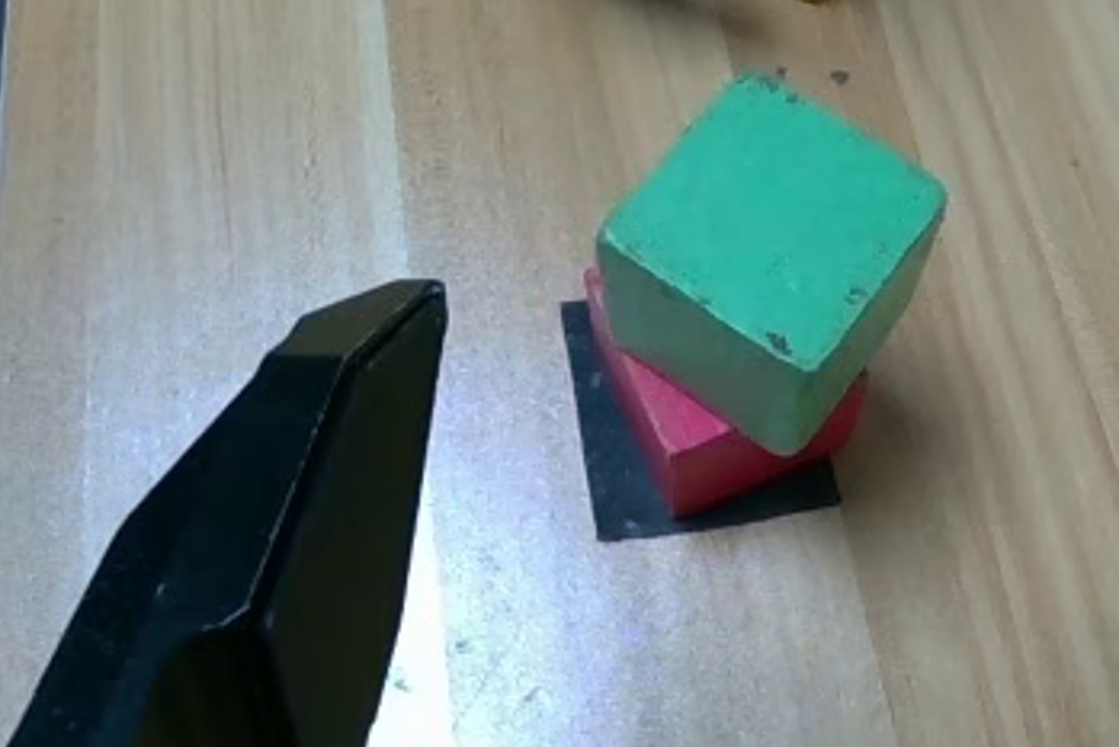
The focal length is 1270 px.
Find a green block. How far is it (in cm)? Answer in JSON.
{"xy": [761, 267], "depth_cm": 19.0}
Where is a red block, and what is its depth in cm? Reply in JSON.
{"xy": [703, 463], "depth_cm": 22.7}
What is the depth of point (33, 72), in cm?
30.0
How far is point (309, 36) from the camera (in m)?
0.31
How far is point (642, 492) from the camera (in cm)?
25.4
